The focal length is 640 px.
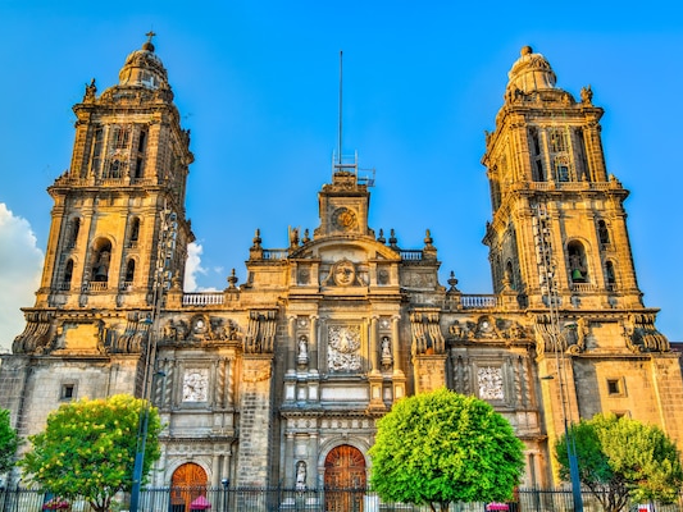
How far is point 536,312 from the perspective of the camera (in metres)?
39.3

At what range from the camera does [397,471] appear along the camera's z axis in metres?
27.9

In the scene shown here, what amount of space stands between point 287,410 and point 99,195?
19325 mm

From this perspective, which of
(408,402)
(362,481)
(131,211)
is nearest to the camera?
(408,402)

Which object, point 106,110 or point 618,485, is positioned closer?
point 618,485

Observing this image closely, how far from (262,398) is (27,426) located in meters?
13.2

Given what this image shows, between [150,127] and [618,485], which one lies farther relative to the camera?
[150,127]

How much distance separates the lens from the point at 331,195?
41912 mm

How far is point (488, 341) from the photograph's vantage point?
38.4m

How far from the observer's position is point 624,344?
38692 millimetres

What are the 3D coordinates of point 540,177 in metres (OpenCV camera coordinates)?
(13.92, -5.52, 44.90)

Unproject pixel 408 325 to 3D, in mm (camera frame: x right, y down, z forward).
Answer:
(4042, 4238, 38910)

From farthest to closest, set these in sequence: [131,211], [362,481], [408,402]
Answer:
1. [131,211]
2. [362,481]
3. [408,402]

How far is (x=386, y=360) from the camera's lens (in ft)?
123

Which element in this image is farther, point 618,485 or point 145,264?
point 145,264

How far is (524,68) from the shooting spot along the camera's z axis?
50.3m

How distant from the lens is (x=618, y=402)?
37.1 m

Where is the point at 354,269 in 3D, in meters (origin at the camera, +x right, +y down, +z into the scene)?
(0.80, 0.84, 39.90)

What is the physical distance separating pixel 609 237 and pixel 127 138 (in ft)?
110

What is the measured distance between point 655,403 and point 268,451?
22.3m

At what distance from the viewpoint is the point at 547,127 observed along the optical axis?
45.7 meters

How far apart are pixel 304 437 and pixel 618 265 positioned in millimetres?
22802

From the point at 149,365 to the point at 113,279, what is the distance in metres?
13.7
